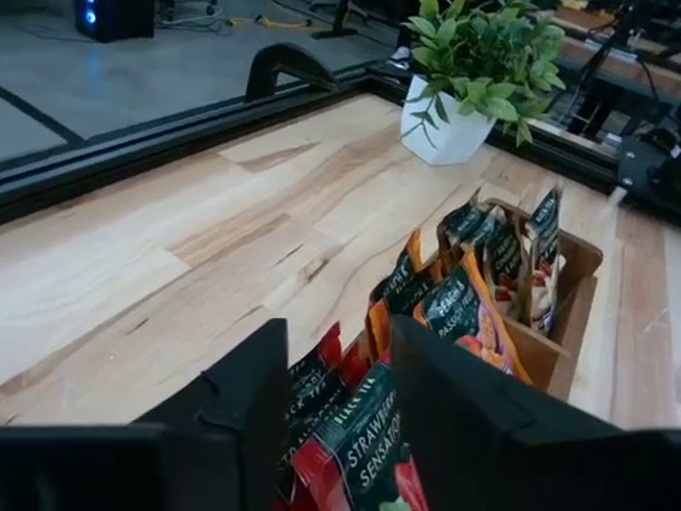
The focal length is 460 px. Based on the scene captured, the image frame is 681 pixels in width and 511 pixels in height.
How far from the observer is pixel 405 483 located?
12.8 centimetres

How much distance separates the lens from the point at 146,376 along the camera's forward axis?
0.19 metres

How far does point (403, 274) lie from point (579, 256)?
0.414 feet

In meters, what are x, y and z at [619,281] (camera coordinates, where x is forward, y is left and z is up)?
(0.374, -0.215, -0.021)

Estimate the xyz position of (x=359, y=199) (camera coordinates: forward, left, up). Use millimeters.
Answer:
(371, -14, 45)

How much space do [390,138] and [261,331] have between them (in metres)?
0.43

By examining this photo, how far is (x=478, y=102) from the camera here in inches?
15.18

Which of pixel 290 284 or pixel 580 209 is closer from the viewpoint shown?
pixel 290 284

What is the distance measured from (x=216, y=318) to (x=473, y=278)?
0.413 ft

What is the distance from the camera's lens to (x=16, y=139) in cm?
171.4

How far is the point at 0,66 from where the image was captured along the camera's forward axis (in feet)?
7.28

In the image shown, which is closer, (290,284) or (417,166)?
(290,284)

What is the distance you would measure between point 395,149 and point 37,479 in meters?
0.46

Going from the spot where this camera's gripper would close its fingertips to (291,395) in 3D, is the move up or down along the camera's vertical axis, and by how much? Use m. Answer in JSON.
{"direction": "down", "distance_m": 0.020}

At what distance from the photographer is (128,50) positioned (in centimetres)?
286.7

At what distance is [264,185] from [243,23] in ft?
14.10

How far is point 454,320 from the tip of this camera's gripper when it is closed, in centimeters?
8.2

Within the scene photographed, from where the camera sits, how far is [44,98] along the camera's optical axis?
208.2cm

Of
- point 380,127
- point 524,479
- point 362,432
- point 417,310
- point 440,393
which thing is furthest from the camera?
point 380,127

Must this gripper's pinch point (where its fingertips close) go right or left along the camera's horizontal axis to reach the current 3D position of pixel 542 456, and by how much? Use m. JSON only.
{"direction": "right", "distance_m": 0.022}

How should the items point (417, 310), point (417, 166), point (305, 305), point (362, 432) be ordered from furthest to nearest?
point (417, 166) → point (305, 305) → point (417, 310) → point (362, 432)

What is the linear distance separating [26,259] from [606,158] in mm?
591

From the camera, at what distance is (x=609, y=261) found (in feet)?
1.30

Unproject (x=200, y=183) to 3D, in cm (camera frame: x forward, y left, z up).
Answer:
(32.8, 10.2, 5.2)

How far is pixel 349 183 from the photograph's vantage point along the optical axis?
15.20 inches

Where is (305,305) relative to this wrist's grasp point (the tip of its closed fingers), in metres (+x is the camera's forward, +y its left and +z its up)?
(0.148, 0.020, -0.008)

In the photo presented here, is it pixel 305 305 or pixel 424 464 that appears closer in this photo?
pixel 424 464
